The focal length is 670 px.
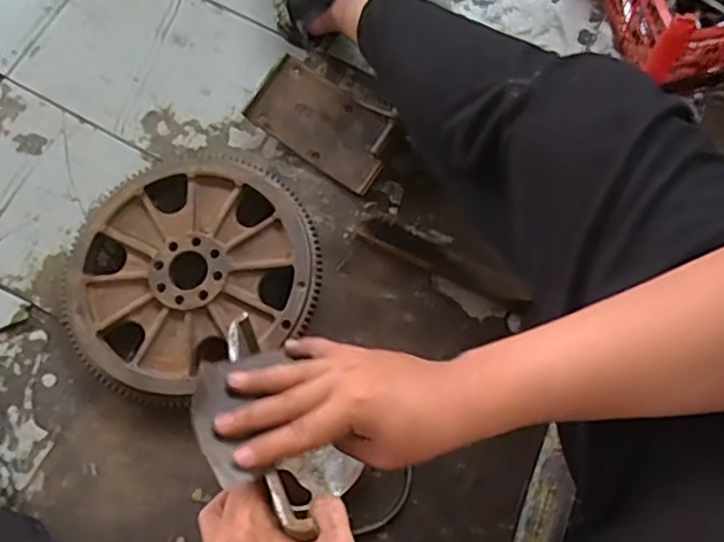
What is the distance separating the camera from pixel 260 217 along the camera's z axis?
0.830m

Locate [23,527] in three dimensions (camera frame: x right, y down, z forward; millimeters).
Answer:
(-357, 271, 706)

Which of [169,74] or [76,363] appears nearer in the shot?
[76,363]

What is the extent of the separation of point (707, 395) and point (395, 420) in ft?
0.665

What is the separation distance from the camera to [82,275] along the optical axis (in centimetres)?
80.7

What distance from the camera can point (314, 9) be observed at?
861mm

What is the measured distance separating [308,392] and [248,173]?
17.21 inches

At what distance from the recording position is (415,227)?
0.847 meters

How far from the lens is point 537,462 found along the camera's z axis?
29.98 inches

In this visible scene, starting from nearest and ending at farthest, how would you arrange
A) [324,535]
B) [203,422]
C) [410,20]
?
[324,535], [203,422], [410,20]

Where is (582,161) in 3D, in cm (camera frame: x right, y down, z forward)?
(18.8, -9.4, 57.0)

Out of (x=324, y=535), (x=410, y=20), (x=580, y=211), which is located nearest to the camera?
(x=324, y=535)

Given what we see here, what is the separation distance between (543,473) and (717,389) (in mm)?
326

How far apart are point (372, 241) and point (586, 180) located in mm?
323

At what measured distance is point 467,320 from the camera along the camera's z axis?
82.6 centimetres

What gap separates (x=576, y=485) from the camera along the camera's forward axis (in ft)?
1.828

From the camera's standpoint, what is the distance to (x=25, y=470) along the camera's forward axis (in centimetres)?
78.0

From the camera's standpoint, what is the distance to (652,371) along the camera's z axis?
0.439 meters

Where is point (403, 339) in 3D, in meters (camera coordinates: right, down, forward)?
(0.052, 0.084, 0.823)

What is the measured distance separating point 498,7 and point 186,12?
17.34 inches

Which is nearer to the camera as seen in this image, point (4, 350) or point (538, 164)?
point (538, 164)

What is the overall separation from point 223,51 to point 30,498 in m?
0.625

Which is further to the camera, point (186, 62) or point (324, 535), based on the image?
point (186, 62)
